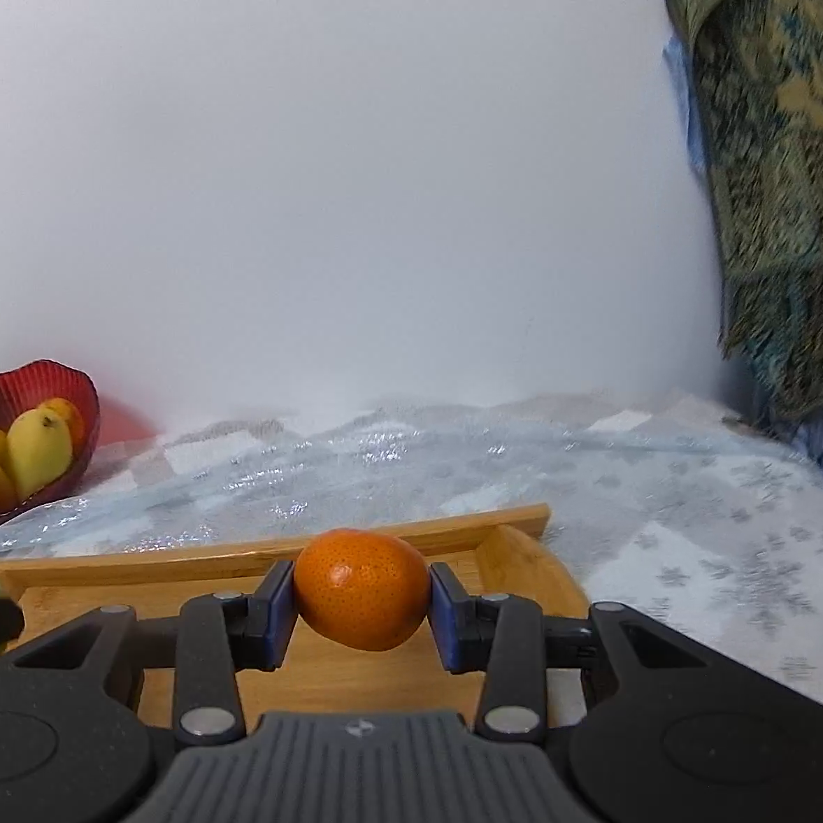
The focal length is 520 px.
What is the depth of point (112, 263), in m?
0.533
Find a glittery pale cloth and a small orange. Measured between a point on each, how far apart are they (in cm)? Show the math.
Glittery pale cloth: at (682, 531), depth ≈ 27.6 cm
Small orange: at (361, 589), depth ≈ 11.9 cm
Difference across the image ≈ 19.8 cm
Depth difference = 27.6 - 11.9 = 15.7 cm
Straight-line distance = sqrt(difference across the image^2 + depth difference^2) = sqrt(19.8^2 + 15.7^2) = 25.3 cm
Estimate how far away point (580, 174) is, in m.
0.463
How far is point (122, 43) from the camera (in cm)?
41.0
